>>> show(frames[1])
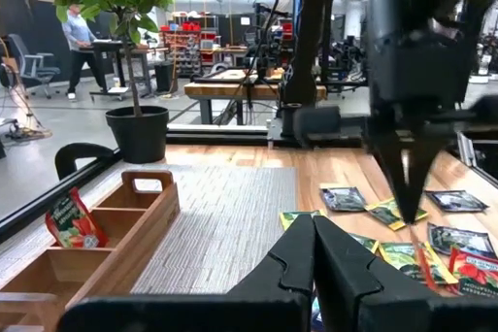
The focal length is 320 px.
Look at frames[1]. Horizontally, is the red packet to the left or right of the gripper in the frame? Right.
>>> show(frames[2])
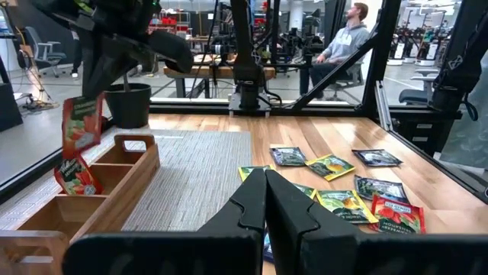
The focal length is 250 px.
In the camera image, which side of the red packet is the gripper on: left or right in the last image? Left.
